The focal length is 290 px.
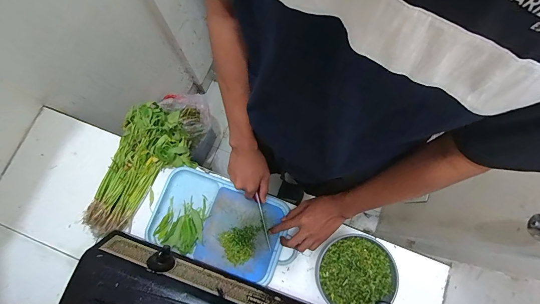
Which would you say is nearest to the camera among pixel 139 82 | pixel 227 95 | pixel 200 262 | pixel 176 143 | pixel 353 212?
pixel 227 95

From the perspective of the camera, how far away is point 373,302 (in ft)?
1.891

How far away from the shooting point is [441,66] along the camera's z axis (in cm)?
21.9

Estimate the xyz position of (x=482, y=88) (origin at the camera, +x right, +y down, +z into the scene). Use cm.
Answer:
(16.7, -5.0, 22.5)

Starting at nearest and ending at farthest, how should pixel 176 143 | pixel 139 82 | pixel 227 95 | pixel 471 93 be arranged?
pixel 471 93 < pixel 227 95 < pixel 176 143 < pixel 139 82

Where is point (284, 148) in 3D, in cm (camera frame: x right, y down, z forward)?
(2.8, -0.7, 53.7)

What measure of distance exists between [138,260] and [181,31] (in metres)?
0.907

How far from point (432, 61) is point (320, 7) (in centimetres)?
9.7

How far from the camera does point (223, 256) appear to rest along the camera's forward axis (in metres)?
0.635

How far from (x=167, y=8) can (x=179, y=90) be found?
433 mm

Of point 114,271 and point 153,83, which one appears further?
point 153,83

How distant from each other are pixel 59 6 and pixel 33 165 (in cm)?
39.9

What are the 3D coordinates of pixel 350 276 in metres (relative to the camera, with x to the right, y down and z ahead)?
(0.166, 0.256, 0.593)

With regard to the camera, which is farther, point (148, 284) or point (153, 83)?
point (153, 83)

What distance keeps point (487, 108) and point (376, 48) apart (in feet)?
0.353

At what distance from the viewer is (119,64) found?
98.8 centimetres

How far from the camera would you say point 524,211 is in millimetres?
616

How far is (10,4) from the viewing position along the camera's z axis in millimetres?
607

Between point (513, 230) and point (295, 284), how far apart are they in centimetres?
48.1

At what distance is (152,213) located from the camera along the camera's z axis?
68.9 centimetres

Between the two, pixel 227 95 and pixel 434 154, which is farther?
pixel 227 95

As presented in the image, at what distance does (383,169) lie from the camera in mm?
479

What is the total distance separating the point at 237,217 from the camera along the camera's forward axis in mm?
650
